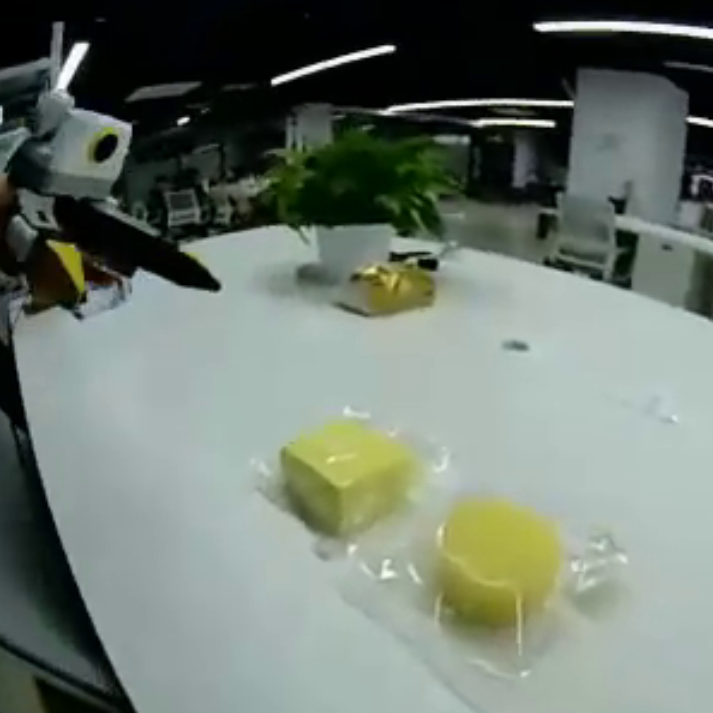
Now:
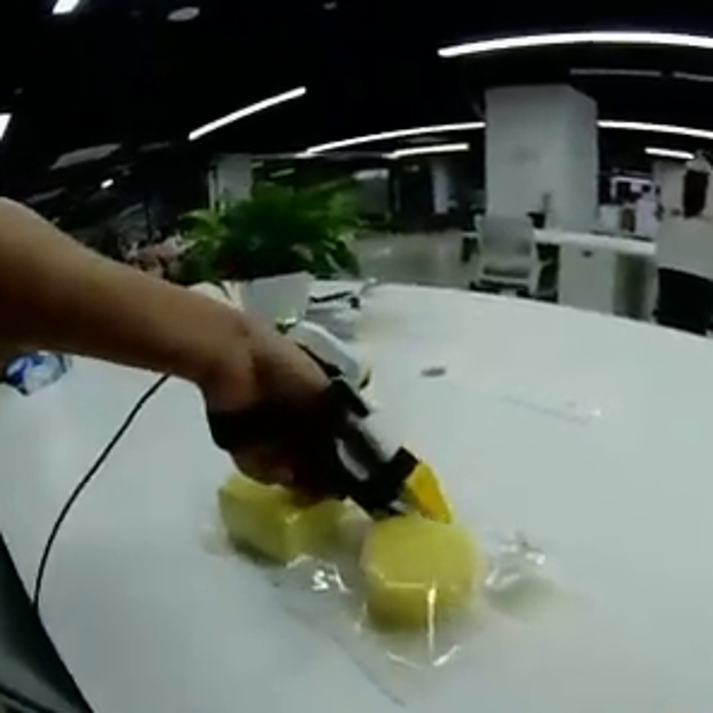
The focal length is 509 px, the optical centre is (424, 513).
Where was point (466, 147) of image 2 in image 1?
[553, 124]
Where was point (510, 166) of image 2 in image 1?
[594, 149]
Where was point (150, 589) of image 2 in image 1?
[194, 543]
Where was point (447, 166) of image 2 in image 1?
[531, 141]
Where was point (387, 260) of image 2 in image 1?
[461, 226]
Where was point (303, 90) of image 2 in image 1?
[393, 47]
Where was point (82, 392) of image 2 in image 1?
[144, 320]
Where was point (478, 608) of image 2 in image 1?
[553, 612]
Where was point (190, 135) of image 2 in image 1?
[273, 80]
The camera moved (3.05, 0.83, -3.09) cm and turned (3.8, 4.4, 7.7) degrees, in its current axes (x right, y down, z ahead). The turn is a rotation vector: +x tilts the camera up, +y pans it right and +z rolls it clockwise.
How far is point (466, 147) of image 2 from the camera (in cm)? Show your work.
In image 1: (553, 124)
Lens distortion: too large to triangulate
Depth by eye ≈ 462.1 cm
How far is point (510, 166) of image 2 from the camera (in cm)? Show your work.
In image 1: (594, 149)
Lens distortion: too large to triangulate
Depth by eye ≈ 455.8 cm
